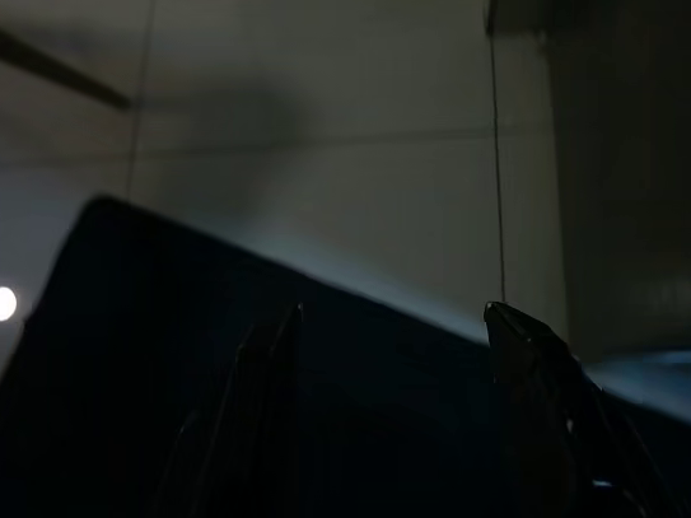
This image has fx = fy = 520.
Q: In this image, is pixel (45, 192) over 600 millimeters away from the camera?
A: yes
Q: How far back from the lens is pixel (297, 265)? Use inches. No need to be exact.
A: 32 inches
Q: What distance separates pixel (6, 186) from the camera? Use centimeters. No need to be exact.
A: 94 centimeters
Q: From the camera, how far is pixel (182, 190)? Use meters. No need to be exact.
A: 0.89 meters
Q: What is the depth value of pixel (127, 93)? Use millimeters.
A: 953 millimeters
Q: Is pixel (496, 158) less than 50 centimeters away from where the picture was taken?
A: no
